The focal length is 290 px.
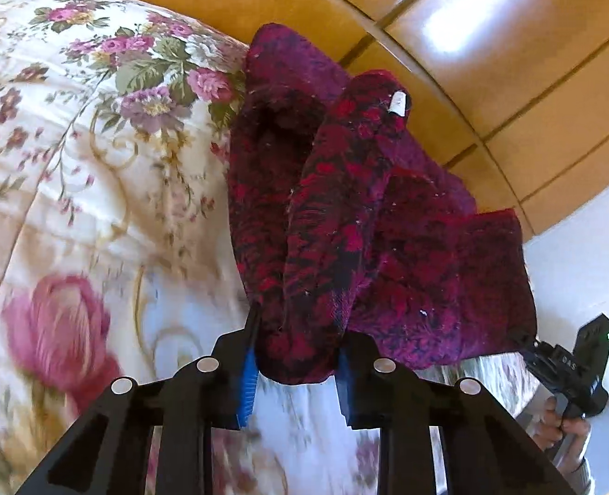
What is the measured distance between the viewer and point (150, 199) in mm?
154

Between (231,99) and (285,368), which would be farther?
(231,99)

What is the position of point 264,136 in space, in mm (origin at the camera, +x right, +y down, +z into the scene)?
(-30, -85, 206)

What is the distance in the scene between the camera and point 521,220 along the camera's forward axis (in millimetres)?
860

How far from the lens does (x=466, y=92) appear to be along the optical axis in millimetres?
462

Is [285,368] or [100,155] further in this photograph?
[100,155]

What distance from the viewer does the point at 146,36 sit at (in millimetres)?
203

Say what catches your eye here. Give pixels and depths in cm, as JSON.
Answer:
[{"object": "floral bed", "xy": [64, 163], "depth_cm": 12.0}]

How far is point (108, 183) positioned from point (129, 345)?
0.095 meters

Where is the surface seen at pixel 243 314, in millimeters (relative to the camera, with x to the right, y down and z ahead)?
(-35, 39, 161)

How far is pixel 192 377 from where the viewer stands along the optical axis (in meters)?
0.069

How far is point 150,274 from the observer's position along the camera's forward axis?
0.133 metres

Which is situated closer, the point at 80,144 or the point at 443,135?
the point at 80,144

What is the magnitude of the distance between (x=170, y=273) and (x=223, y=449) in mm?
99

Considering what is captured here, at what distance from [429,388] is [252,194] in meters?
0.144

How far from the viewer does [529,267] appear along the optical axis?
0.998 meters

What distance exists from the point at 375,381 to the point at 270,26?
0.345 metres

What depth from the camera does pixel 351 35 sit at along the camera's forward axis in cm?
38.2
